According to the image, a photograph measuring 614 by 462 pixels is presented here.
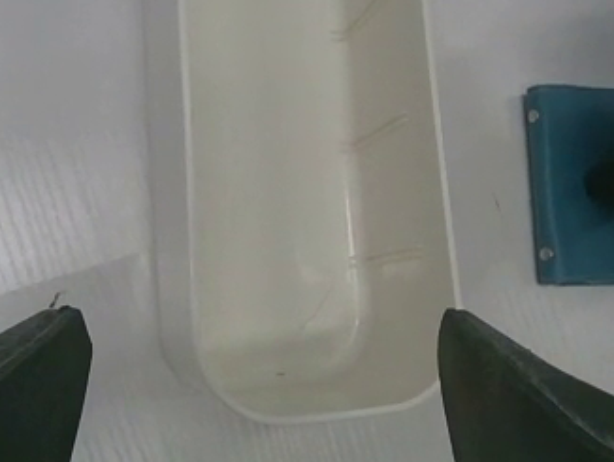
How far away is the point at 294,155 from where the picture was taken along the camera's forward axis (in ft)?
1.136

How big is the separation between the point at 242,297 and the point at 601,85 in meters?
0.241

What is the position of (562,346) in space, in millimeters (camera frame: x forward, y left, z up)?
(389, -133, -60)

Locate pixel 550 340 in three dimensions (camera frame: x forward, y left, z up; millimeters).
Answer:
(387, -126, -57)

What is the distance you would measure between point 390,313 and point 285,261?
0.176 ft

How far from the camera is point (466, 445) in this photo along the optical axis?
0.403 ft

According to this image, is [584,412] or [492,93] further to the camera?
[492,93]

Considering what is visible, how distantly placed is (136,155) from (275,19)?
96 millimetres

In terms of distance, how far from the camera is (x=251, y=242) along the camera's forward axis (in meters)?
0.334

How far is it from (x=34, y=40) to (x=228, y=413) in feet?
0.591

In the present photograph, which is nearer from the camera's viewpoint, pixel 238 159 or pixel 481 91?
pixel 238 159

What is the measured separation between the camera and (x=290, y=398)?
11.57 inches

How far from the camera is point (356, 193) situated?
1.145ft

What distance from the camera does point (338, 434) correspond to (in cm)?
33.9

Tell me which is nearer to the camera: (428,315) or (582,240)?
(428,315)

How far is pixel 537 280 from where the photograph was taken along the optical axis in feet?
1.275

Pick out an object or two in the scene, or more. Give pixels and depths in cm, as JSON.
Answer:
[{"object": "card holder", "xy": [586, 183], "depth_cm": 38.4}, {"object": "tray", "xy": [157, 155], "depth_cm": 30.7}]

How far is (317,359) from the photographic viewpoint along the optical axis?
0.338 m
